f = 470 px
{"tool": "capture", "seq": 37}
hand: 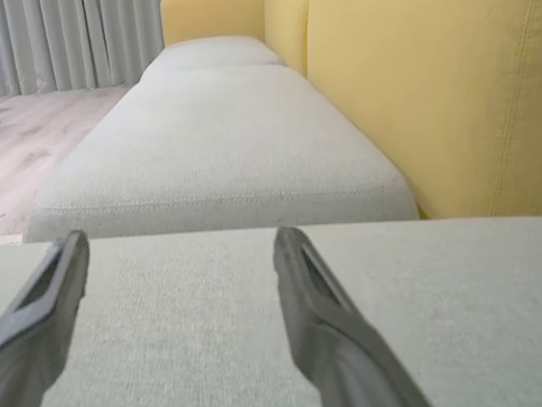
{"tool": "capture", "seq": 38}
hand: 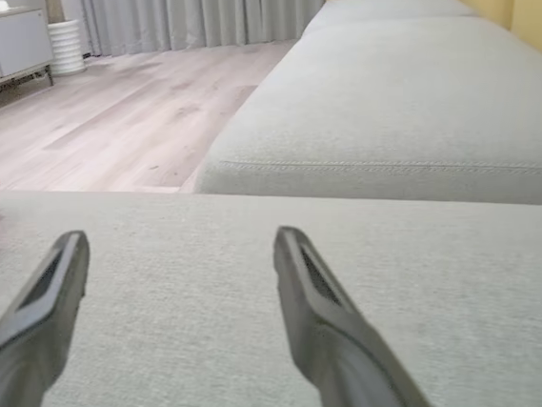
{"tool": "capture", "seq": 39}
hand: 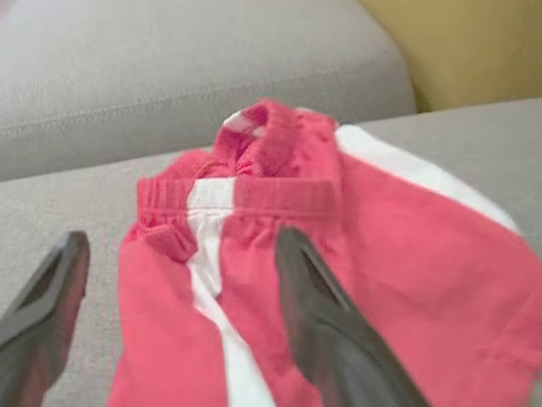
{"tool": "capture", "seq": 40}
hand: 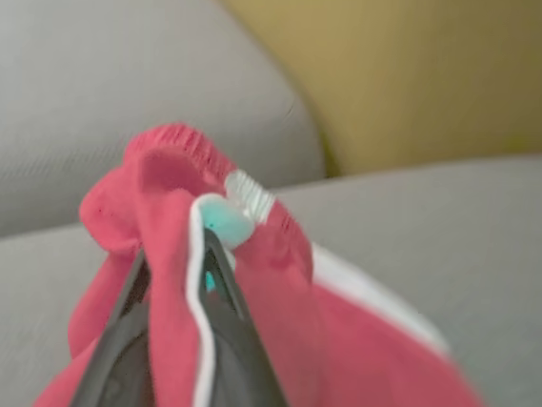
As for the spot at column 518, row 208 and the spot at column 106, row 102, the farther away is the spot at column 106, row 102.
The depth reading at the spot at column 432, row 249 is 28.5 centimetres.
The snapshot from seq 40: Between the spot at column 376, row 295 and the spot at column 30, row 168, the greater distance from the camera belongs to the spot at column 30, row 168.
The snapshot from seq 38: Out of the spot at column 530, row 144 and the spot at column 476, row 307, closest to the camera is the spot at column 476, row 307.
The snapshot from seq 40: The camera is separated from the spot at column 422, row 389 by 18.5 centimetres.
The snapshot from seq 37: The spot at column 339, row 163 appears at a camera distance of 69.0 centimetres.
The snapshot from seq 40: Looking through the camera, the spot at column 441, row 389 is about 18.6 centimetres away.
